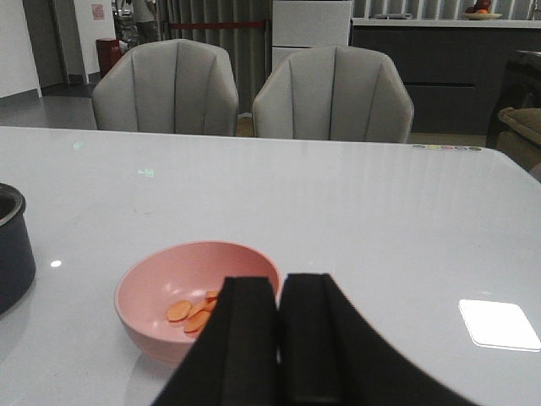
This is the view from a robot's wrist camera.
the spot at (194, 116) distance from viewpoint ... 130.5 centimeters.
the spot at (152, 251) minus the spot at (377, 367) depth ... 41.7 centimeters.
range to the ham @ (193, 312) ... 37.7 centimeters.
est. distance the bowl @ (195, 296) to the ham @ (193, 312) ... 1.8 centimeters.
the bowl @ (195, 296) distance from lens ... 39.1 centimeters.
